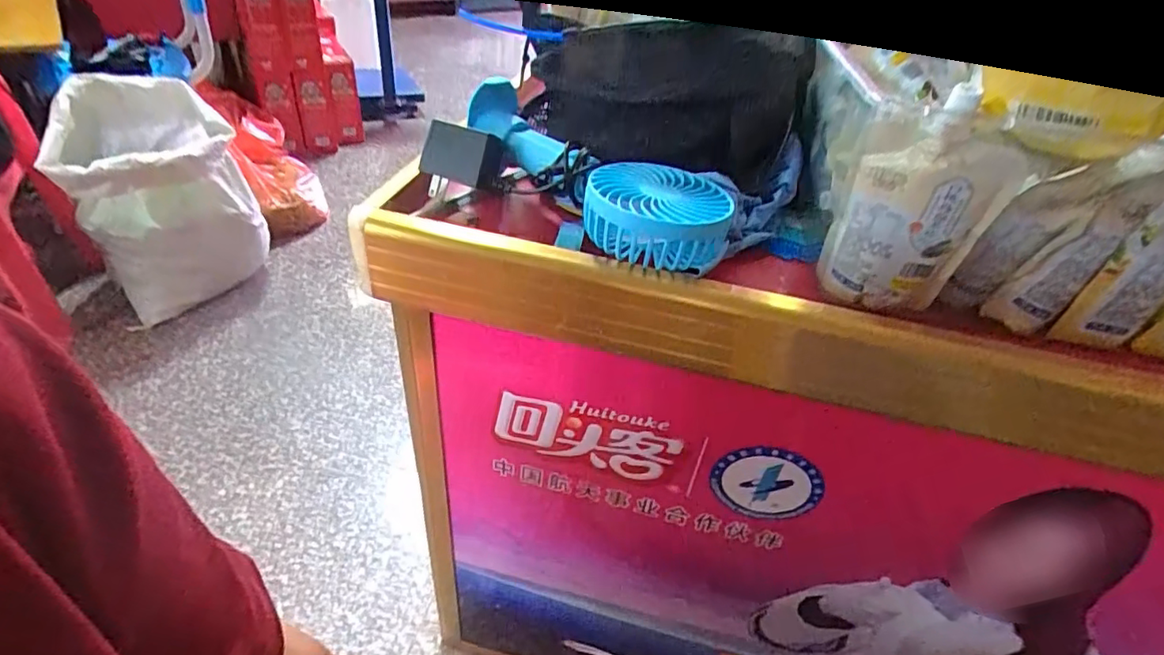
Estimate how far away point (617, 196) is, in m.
0.416
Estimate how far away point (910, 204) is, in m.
0.355
